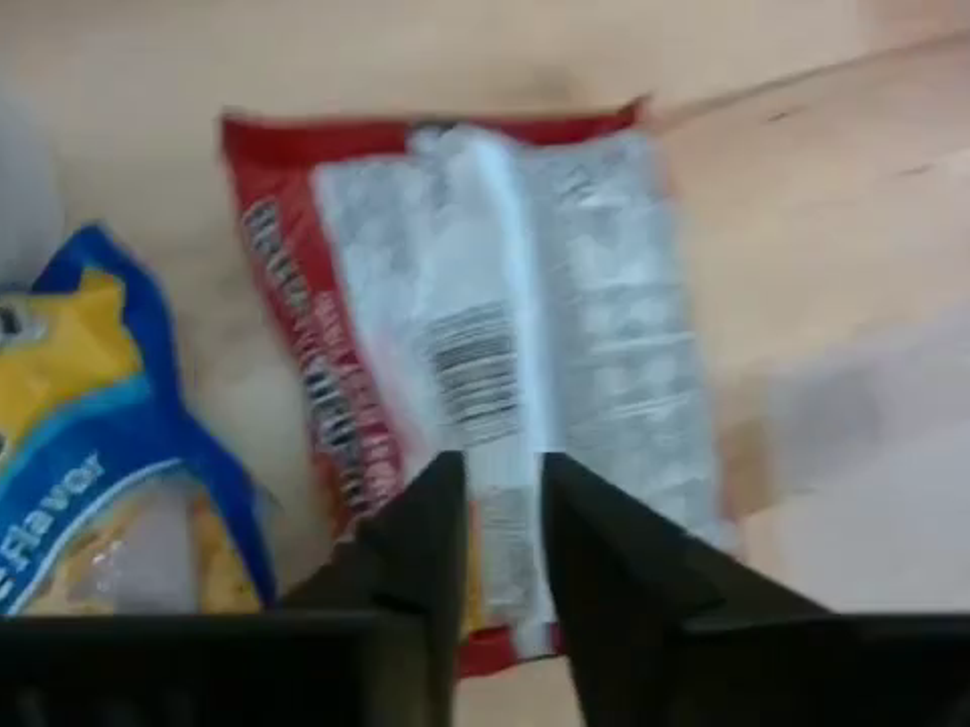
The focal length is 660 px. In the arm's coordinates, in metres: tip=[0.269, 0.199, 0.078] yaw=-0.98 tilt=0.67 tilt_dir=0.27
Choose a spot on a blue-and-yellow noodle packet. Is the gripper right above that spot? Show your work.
Blue-and-yellow noodle packet: pixel (17, 485)
Where the gripper would land: (414, 512)
Error right in the image ~ -0.086 m
Error up in the image ~ 0.002 m
Image right, in the arm's axes = (cos(yaw), sin(yaw)) = (cos(-0.98), sin(-0.98)) = (0.557, -0.830)
Image up, in the arm's axes = (-sin(yaw), cos(yaw)) = (0.830, 0.557)
Move = error right * image right + error up * image up = -0.086 * (0.557, -0.830) + 0.002 * (0.830, 0.557) = (-0.046, 0.072) m
Goal = tip + move = (0.269, 0.199) + (-0.046, 0.072) = (0.223, 0.271) m
Length of the move = sqrt((-0.046)**2 + 0.072**2) = 0.085 m
Lined up (within 0.02 m)? 0.085 >= 0.02, so no
